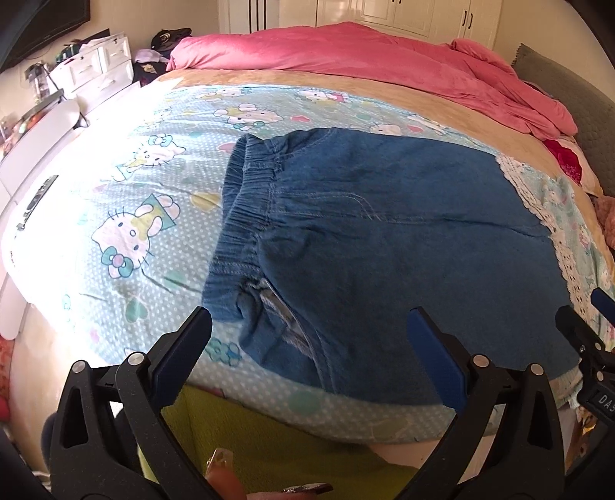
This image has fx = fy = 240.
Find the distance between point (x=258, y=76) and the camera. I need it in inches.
I'd say 20.6 inches.
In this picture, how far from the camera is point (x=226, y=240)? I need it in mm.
Roughly 179 millimeters from the viewpoint.
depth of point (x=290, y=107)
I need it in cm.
I'd say 38.7 centimeters.
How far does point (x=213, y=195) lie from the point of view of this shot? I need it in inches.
About 9.5 inches.
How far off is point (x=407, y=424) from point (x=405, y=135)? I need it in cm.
Roughly 40.2 centimeters in a straight line.
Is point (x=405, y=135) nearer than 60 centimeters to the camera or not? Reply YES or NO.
YES.
